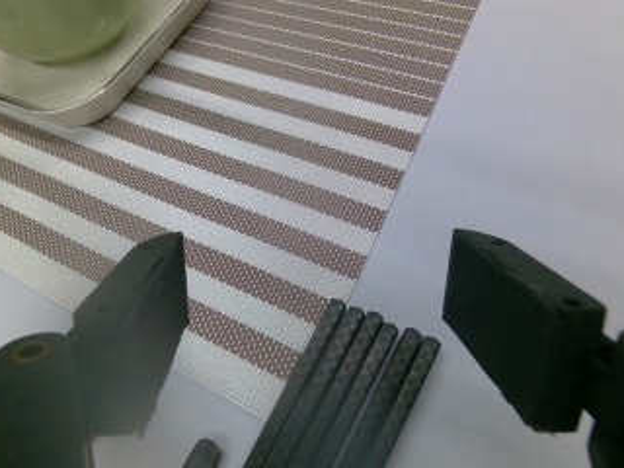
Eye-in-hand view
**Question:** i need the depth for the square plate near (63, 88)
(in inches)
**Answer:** about 8.9 inches

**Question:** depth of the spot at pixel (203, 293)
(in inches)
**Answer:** about 6.5 inches

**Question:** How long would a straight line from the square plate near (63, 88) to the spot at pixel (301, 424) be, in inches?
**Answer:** about 8.5 inches

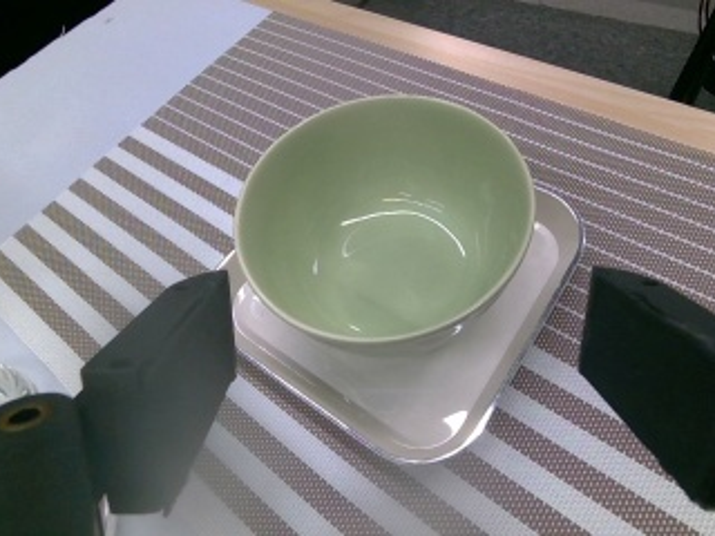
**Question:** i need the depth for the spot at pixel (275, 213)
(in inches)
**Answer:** about 8.8 inches

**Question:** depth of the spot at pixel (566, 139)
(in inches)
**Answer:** about 11.1 inches

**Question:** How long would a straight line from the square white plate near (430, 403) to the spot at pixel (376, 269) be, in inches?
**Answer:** about 2.9 inches

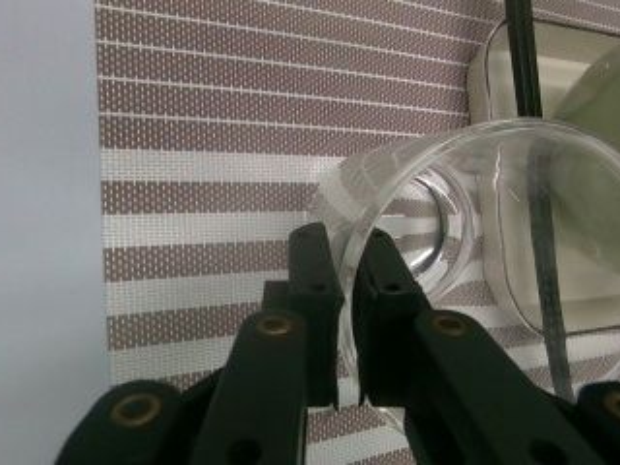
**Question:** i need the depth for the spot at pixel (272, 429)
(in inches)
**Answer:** about 2.0 inches

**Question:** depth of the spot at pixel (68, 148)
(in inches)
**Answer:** about 5.3 inches

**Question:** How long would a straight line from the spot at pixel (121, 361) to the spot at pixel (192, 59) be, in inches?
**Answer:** about 4.4 inches

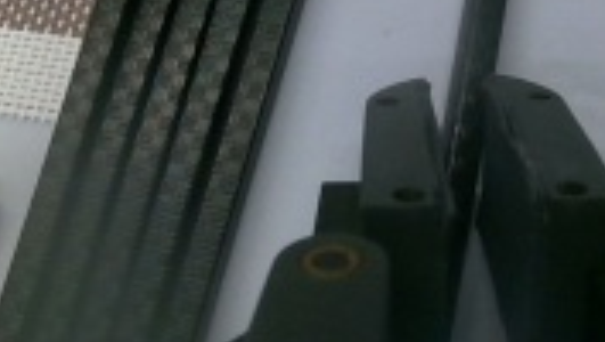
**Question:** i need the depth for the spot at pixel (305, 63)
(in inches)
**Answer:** about 4.7 inches

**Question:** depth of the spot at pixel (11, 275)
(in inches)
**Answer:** about 4.5 inches

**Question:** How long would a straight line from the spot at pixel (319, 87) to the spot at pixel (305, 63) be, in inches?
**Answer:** about 0.2 inches

